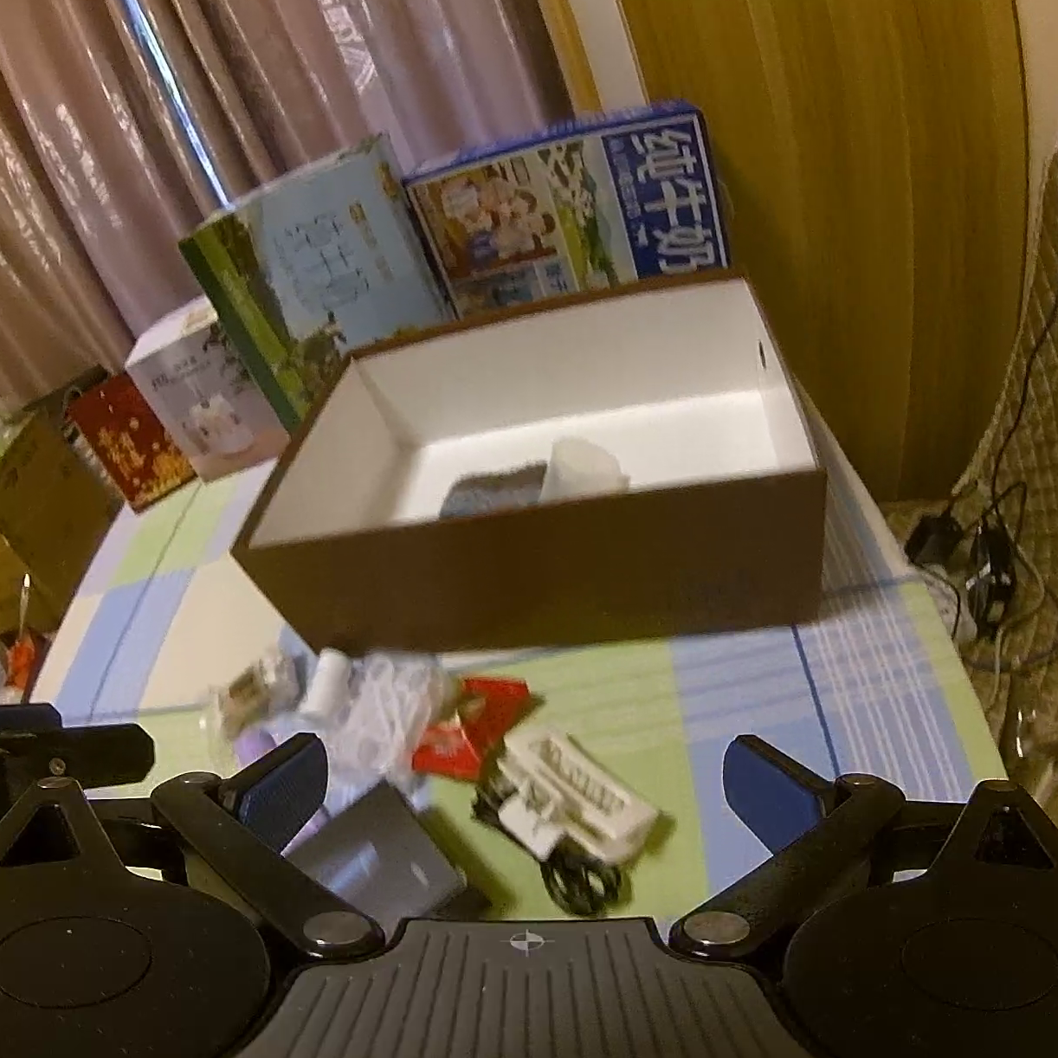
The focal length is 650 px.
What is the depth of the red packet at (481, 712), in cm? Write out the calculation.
True span ≈ 6.9 cm
Edges: (437, 774), (507, 678)
Span in the image = √((507 − 437)² + (774 − 678)²) = 119 px
Distance from the camera = focal length × true span / span in the image = 650 × 6.9 / 119 = 37.7 cm
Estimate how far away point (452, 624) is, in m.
0.398
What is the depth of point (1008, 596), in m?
0.565
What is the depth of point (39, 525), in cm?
110.3
